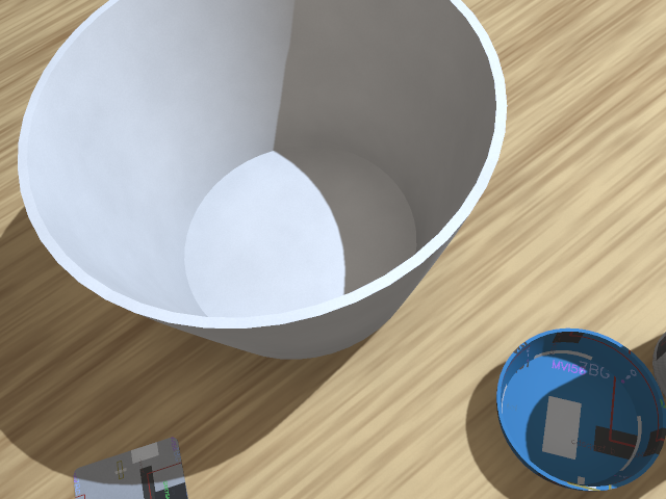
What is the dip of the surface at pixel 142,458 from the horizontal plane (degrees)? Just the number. 0
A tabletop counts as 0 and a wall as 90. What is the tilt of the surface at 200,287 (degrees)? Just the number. 0
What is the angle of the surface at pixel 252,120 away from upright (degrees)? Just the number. 14
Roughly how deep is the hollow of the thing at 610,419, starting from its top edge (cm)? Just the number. 2
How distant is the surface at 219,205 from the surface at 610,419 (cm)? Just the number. 24
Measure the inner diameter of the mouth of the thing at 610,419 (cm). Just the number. 7
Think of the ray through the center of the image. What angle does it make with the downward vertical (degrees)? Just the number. 29
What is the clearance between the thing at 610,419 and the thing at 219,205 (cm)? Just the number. 5
